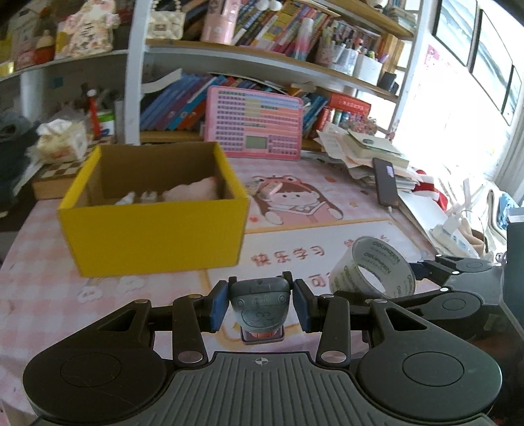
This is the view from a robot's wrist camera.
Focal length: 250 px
open gripper how much for the small grey toy in centimeters?
Answer: approx. 3.1 cm
What distance is the small grey toy from the camera at in centimeters?
Answer: approx. 12.8 cm
